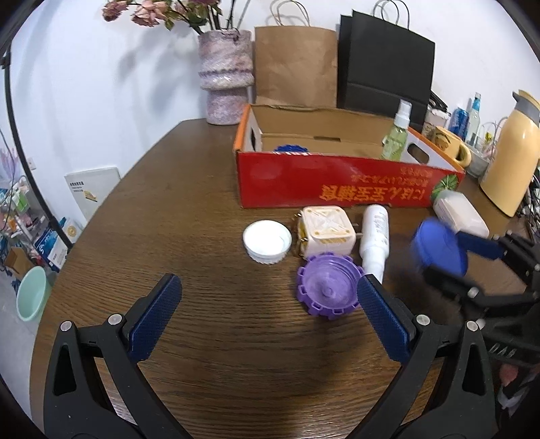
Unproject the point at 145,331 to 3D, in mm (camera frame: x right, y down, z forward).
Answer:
(-49, 47, 62)

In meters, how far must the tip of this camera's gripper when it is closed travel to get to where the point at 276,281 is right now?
0.04

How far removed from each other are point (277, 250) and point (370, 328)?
101 mm

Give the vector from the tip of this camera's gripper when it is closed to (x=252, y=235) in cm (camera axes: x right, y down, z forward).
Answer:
(-1.3, -1.6, 5.0)

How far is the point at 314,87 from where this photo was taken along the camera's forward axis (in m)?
0.43

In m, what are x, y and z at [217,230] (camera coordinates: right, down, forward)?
(-0.052, 0.017, 0.207)

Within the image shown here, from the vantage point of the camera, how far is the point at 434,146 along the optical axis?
0.26m

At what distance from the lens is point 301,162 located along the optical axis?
0.627 ft

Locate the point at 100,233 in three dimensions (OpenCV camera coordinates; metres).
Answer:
(-0.208, 0.025, 0.195)

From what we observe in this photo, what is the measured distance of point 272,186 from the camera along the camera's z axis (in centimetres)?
21.1

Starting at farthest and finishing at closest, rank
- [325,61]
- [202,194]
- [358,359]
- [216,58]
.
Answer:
[325,61], [216,58], [202,194], [358,359]

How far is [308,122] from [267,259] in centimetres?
31.2

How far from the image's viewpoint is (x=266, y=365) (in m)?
0.11

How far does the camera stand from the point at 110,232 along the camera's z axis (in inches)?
7.74

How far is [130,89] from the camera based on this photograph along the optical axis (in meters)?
0.46

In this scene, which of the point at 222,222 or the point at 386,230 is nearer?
the point at 386,230

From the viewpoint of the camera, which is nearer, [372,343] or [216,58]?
[372,343]

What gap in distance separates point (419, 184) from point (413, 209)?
0.142ft

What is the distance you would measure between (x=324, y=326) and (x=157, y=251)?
0.17 m

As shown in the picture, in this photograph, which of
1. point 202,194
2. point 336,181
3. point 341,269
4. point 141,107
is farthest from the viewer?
point 141,107

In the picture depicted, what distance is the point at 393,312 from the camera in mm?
67

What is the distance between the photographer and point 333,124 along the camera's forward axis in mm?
380

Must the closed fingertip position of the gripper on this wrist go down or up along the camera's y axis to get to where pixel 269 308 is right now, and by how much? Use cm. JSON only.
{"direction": "down", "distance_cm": 3.7}

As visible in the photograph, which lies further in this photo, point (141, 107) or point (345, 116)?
point (141, 107)

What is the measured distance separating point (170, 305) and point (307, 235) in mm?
115

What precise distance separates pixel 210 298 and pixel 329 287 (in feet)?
0.30

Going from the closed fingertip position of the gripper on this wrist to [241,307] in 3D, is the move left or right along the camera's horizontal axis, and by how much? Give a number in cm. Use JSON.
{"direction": "left", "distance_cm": 2.1}
